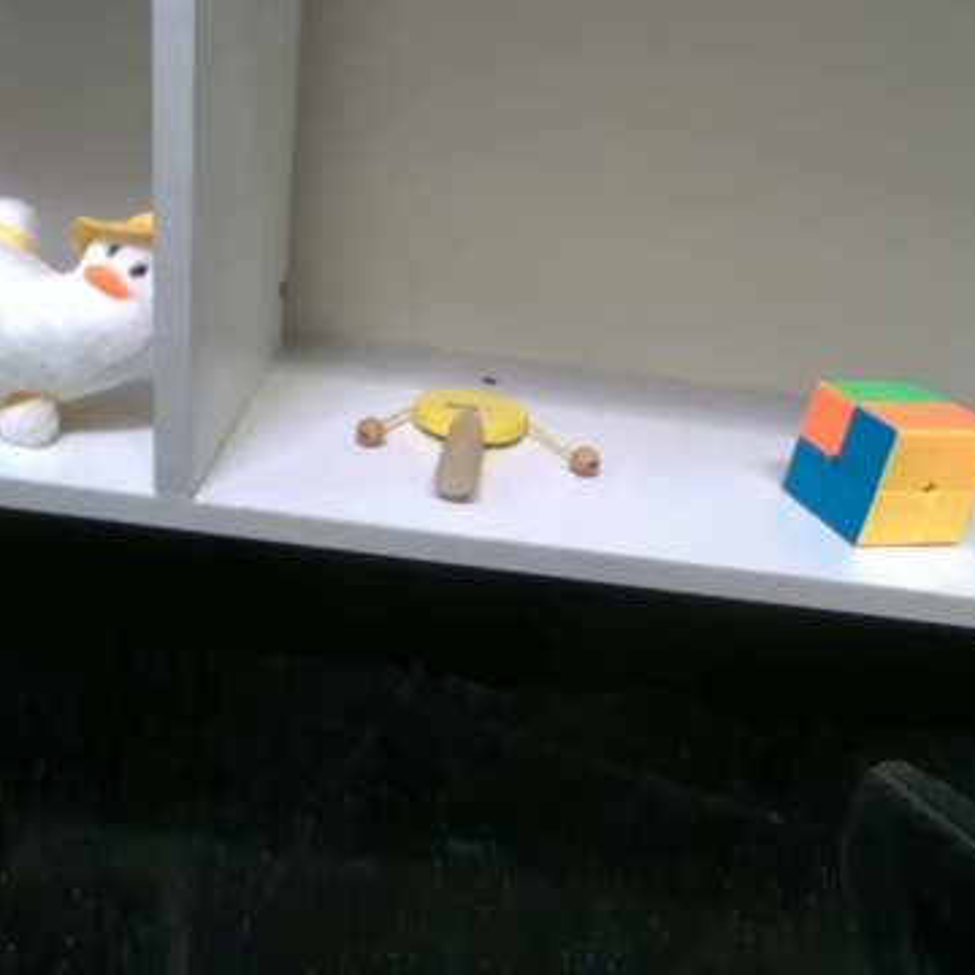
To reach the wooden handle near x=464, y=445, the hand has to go right.
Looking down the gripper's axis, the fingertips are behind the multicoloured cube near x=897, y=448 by 220 mm.
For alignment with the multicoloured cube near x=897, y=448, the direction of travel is right.
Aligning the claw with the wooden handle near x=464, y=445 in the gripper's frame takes 11 mm right and 80 mm down.
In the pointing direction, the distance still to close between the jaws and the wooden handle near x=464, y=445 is 256 mm.
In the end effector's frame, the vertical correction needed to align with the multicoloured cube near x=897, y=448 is 63 mm down.
